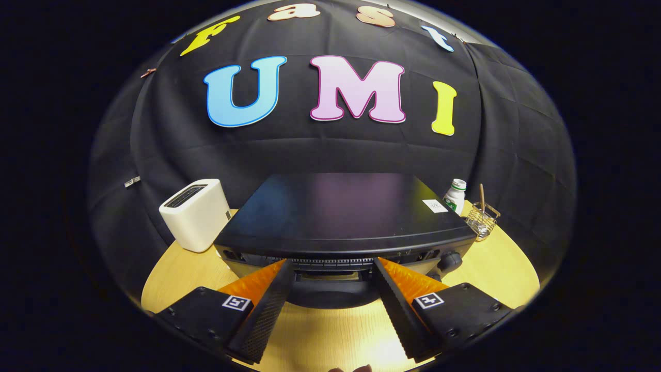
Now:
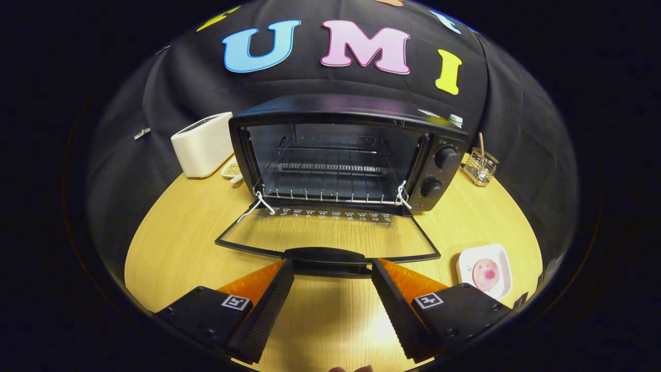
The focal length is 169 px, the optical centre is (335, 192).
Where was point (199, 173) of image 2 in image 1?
[195, 247]
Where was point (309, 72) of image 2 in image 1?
[298, 129]
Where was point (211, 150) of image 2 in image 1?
[204, 225]
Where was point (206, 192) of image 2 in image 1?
[204, 272]
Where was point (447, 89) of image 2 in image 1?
[444, 130]
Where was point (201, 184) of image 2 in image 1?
[199, 258]
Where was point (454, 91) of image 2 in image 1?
[450, 131]
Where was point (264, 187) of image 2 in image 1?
hidden
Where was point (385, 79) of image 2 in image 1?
[380, 132]
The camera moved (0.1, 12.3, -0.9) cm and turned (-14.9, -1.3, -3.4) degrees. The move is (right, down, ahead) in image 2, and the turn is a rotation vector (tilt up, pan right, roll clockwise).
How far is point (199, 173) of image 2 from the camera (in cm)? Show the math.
Same point in image 1: (195, 247)
Lens distortion: too large to triangulate
Depth ≈ 35.4 cm
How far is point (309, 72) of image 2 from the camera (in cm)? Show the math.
Same point in image 1: (298, 129)
Lens distortion: too large to triangulate
Depth ≈ 46.3 cm
